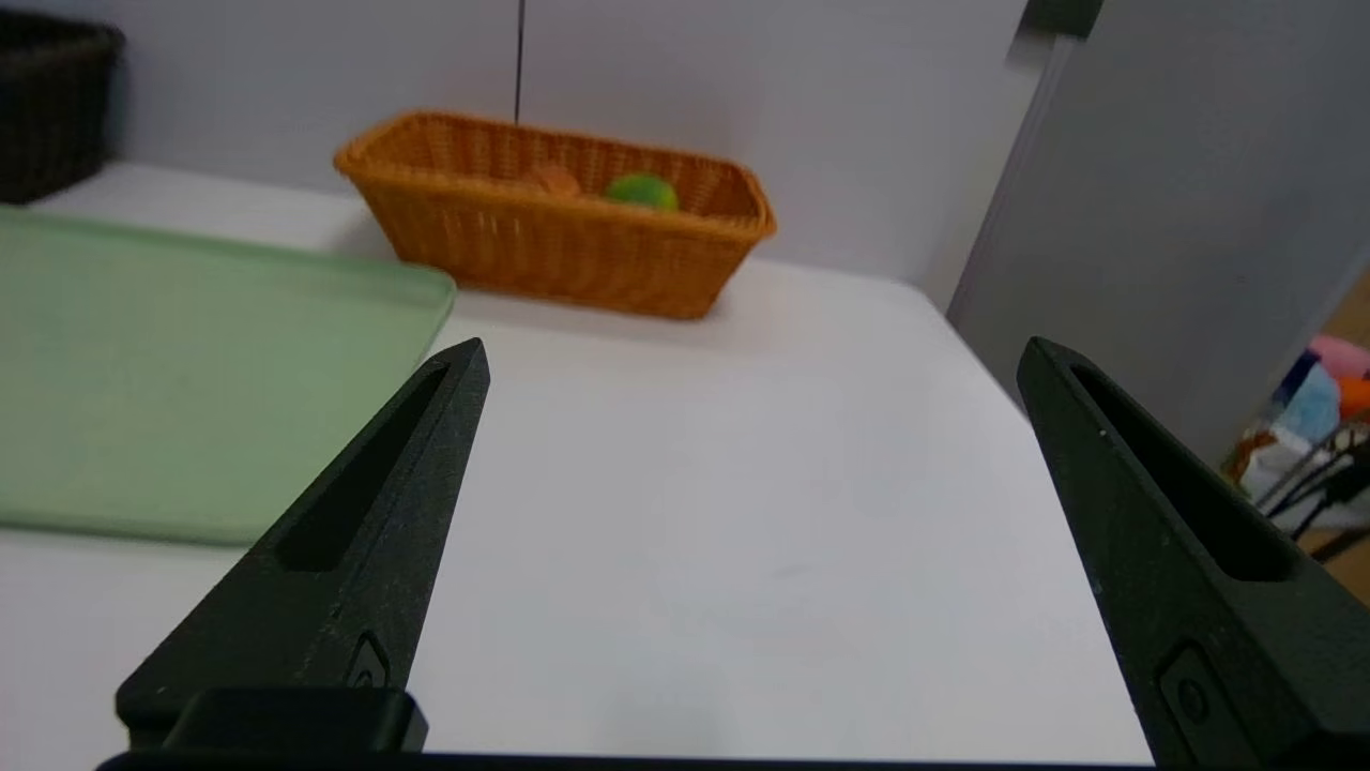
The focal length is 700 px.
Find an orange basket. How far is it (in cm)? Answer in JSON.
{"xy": [587, 250], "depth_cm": 46.1}
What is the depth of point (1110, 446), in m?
0.090
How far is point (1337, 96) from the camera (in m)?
0.713
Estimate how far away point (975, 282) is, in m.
0.806
